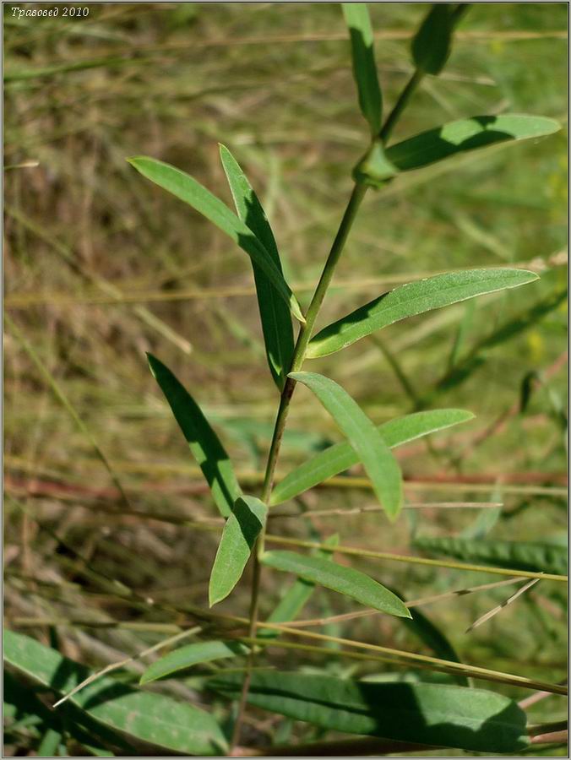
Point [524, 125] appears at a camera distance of 20.9 centimetres.
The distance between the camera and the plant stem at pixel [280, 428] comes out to 22.9 centimetres.
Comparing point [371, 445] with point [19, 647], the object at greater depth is point [19, 647].
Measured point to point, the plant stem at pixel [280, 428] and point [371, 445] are 3.3 centimetres apart.
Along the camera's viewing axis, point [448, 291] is 21.5 centimetres out.
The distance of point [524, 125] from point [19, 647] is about 17.1 centimetres.
